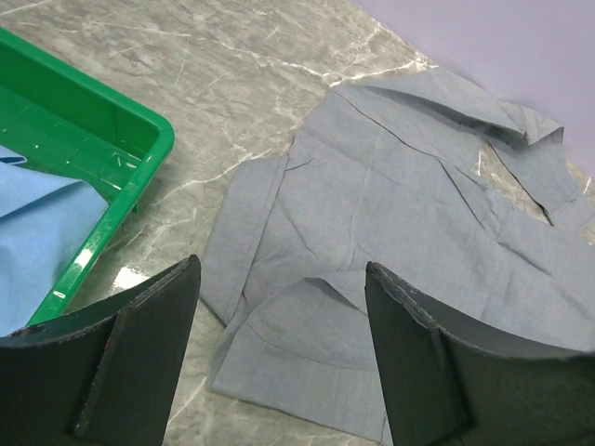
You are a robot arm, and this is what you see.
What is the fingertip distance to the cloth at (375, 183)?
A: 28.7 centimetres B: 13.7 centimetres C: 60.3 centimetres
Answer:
A
